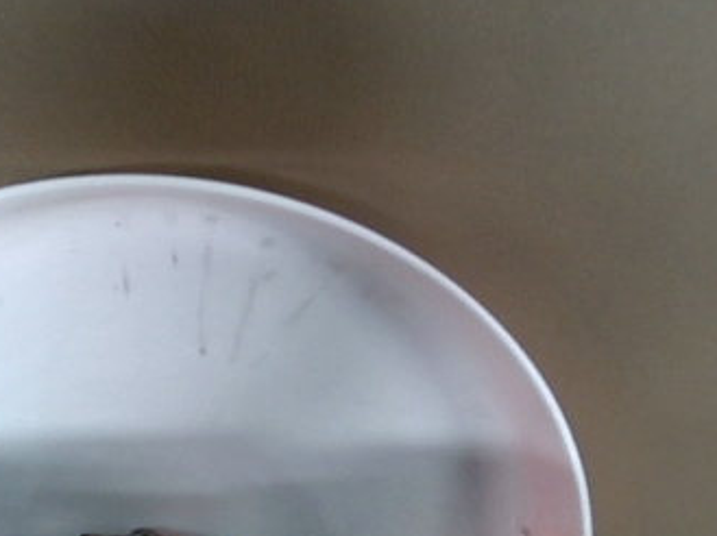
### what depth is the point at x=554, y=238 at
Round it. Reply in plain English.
In this image, the depth of the point at x=554, y=238 is roughly 17 cm.

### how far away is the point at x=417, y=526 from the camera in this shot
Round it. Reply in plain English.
The point at x=417, y=526 lies at roughly 19 cm from the camera.

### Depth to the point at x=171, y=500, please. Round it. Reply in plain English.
The depth at the point at x=171, y=500 is 18 cm.

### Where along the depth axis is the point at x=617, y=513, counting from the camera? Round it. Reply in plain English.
The point at x=617, y=513 appears at a camera distance of 20 cm.

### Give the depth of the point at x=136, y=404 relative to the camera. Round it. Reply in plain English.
The distance from the camera to the point at x=136, y=404 is 17 cm.

